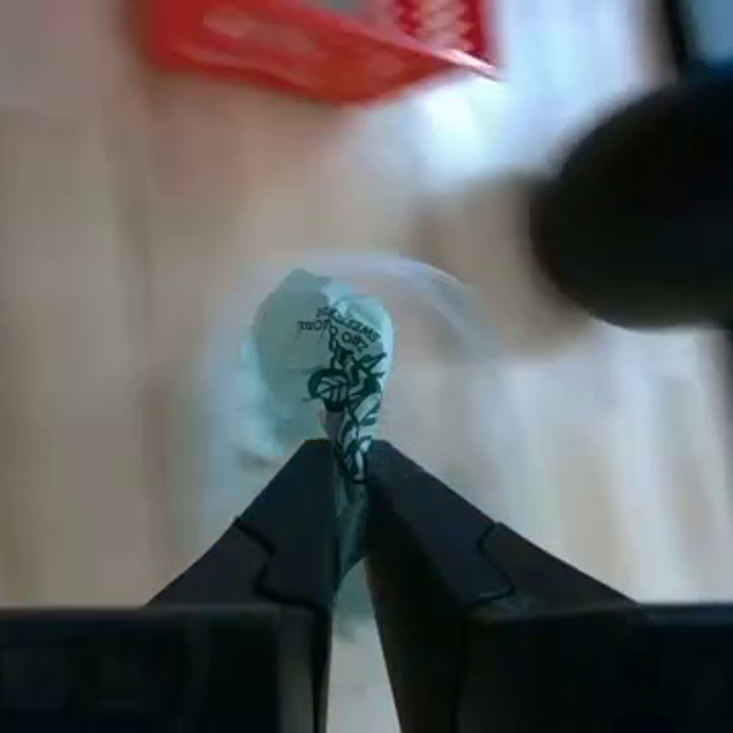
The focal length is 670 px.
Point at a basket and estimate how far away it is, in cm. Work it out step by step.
Pixel: (326, 49)
Opposite edges: (149, 51), (491, 51)
Size in pixels = 491 - 149 = 342 px
Real size ≈ 10.9 cm
Distance from the camera = focal length · real size / size in pixels = 670 · 10.9 / 342 = 21.4 cm
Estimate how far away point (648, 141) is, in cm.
24.6
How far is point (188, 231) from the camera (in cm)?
20.6
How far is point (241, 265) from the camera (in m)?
0.215
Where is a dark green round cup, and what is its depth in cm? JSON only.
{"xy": [705, 204], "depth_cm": 23.2}
